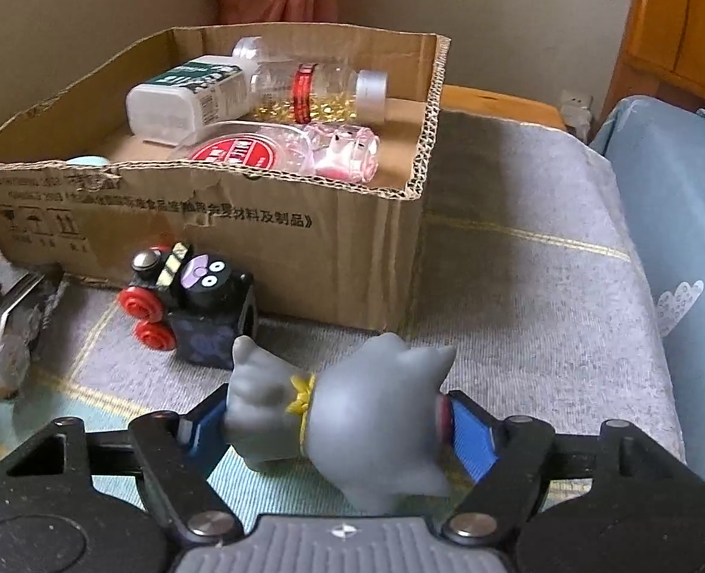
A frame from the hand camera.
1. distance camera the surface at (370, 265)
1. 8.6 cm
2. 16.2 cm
2. 16.2 cm
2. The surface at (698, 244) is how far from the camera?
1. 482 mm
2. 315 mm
1. 482 mm
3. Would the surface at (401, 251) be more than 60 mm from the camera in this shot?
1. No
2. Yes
2. Yes
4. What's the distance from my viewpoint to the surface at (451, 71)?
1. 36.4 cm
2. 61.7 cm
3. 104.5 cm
3. 104.5 cm
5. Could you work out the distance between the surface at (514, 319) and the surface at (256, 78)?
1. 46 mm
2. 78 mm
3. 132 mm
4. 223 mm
4. 223 mm
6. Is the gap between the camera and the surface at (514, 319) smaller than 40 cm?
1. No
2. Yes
2. Yes
